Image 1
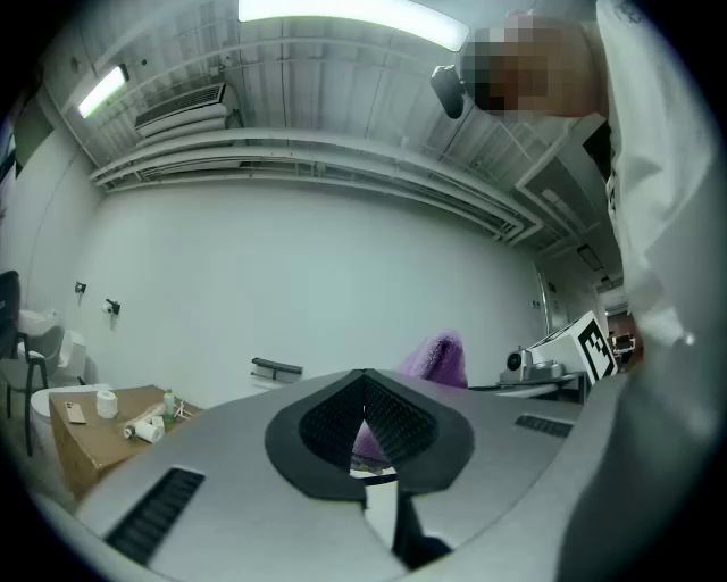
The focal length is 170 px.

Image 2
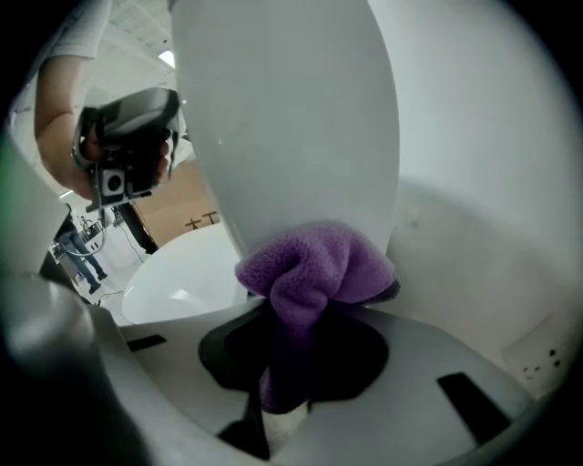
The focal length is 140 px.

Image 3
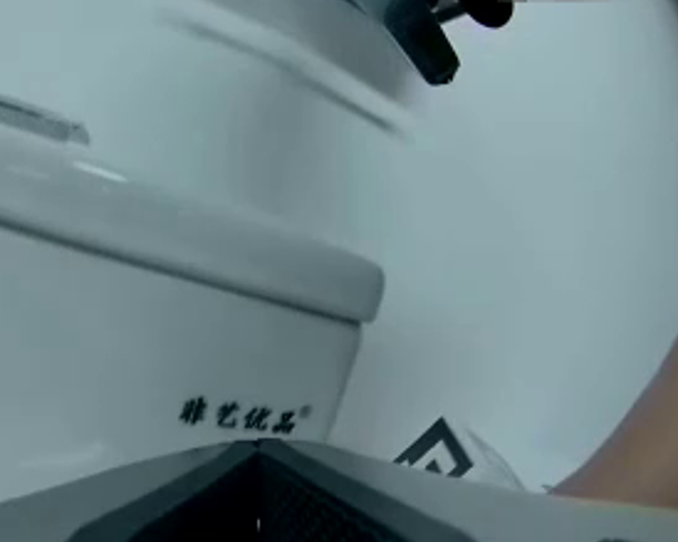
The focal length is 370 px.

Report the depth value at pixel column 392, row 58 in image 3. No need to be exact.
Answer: 17 inches
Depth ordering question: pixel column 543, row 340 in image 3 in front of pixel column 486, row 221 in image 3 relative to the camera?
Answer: no
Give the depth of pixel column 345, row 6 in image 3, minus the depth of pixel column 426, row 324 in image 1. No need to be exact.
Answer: -31 inches
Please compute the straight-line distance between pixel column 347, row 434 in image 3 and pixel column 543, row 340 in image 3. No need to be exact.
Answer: 17 inches
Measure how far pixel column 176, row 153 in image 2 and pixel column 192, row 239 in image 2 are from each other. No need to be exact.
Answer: 11 inches
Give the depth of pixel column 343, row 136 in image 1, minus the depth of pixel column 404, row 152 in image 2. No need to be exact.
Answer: 31 inches
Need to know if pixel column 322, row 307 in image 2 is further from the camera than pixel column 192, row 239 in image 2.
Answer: no
